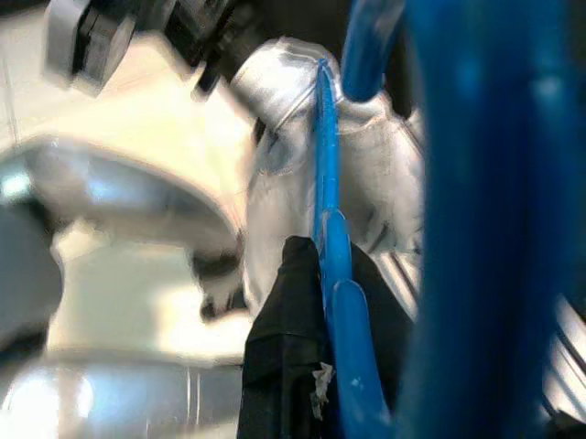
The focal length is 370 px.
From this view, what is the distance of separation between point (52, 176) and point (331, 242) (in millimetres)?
343

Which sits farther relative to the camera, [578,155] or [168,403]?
[168,403]

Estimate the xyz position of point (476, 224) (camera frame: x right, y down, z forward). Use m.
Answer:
(0.032, 0.001, 0.065)

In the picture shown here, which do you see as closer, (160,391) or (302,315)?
(302,315)

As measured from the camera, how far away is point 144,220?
1.314 ft

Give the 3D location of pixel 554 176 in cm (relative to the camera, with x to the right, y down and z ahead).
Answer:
(4.5, -0.7, 6.4)

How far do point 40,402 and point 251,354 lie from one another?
0.904 ft

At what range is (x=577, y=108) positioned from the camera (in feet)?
0.210

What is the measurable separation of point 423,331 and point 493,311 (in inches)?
0.51

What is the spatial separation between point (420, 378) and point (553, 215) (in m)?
0.039

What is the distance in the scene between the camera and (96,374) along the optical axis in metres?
0.280

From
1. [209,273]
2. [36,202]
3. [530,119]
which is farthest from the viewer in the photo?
[209,273]

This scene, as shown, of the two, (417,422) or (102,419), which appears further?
(102,419)

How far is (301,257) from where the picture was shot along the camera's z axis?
89 millimetres

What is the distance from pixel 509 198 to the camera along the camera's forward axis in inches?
2.52

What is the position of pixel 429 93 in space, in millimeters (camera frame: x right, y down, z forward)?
(25, -22, 67)

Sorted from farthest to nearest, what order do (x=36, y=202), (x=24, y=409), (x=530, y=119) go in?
(x=36, y=202) > (x=24, y=409) > (x=530, y=119)

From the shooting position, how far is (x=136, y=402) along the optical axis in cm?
29.0

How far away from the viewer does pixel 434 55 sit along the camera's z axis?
0.067 m

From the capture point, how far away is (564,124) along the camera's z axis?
0.207 feet

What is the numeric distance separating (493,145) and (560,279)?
0.027 metres

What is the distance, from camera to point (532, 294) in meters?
0.066
